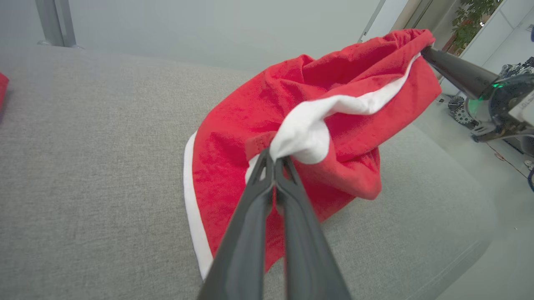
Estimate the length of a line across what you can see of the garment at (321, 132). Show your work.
Actual size ~ 23.7 cm
Endpoints: (184, 197), (434, 80)
Size in the image = sqrt((434 - 184)**2 + (197 - 80)**2) = 276 px
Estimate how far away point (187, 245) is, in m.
0.156
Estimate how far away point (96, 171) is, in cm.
16.6
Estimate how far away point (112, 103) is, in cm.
22.4
